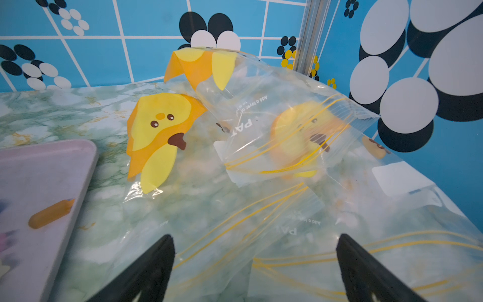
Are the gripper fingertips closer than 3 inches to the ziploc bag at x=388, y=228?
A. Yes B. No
B. No
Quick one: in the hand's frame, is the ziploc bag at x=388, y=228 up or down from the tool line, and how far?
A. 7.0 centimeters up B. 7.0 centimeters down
B. 7.0 centimeters down
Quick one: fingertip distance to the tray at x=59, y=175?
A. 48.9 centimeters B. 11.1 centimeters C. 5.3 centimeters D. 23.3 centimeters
D. 23.3 centimeters
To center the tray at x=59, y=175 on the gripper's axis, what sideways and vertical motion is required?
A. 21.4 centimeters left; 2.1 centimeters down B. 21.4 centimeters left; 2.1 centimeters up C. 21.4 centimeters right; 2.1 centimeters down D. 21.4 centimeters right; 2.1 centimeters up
A. 21.4 centimeters left; 2.1 centimeters down
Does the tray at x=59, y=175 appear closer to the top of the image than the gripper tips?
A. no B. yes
B. yes
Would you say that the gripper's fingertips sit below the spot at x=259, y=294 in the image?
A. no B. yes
A. no
